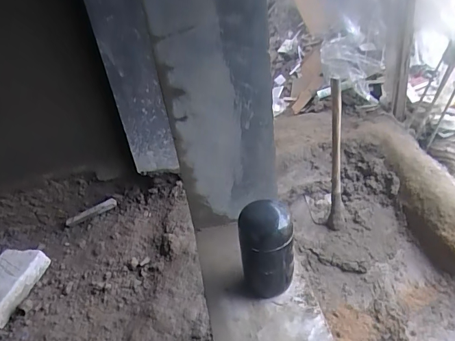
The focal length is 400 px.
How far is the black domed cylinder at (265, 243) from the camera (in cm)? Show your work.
Edges: (263, 199), (272, 297)
Actual size ≈ 12.7 cm
Apparent size = √((272 - 263)² + (297 - 199)²) = 98 px
Distance = focal length · actual size / apparent size = 400 · 12.7 / 98 = 51.8 cm
